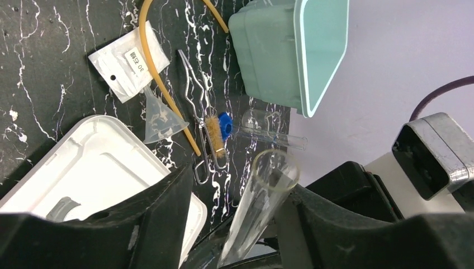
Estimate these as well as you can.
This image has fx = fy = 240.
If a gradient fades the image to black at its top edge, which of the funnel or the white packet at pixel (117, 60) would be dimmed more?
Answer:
The white packet
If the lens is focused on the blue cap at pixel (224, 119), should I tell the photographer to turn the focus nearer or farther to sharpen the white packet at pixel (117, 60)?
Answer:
Nearer
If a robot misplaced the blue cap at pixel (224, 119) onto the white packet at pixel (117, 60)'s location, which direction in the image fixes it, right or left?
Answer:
Right
